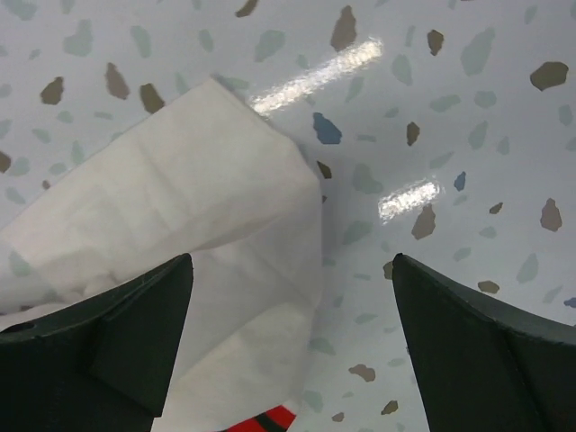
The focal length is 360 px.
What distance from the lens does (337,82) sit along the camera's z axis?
0.649ft

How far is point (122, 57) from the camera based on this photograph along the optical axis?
201 millimetres

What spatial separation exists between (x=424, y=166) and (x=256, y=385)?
0.153m

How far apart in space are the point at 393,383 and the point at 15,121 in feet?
0.986

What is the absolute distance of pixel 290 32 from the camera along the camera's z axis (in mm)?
192

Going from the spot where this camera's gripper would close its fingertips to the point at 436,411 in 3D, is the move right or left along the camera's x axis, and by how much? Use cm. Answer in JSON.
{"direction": "right", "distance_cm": 4.4}

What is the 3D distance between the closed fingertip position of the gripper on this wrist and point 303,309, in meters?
0.054

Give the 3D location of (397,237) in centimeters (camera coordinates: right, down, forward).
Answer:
(6.3, 1.0, 22.0)

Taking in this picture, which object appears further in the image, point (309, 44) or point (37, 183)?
point (37, 183)

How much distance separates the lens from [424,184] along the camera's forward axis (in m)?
0.210

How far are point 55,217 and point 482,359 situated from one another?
0.828 ft

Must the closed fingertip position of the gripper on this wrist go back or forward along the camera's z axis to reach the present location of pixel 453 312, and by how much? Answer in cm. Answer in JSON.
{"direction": "back", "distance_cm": 5.6}

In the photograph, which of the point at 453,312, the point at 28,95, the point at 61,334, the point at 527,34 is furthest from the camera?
the point at 28,95

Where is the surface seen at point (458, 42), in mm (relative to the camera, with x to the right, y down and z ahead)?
(88, -96, 189)

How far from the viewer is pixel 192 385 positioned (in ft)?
0.588

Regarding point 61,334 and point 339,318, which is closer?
point 61,334

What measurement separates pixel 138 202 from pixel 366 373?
0.193 metres

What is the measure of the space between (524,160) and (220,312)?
0.626ft

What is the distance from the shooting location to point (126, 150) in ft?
0.706

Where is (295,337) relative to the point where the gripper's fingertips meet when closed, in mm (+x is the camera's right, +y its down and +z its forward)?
(2, 44, 40)

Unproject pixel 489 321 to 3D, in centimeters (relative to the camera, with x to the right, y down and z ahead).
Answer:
(4.3, 2.2, 7.8)

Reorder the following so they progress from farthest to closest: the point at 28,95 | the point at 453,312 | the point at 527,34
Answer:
the point at 28,95, the point at 527,34, the point at 453,312

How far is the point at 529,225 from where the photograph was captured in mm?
212

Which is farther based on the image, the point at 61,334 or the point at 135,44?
the point at 135,44

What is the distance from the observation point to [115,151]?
8.49 inches

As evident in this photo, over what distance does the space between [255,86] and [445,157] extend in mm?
117

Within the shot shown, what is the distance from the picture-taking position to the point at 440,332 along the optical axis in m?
0.101
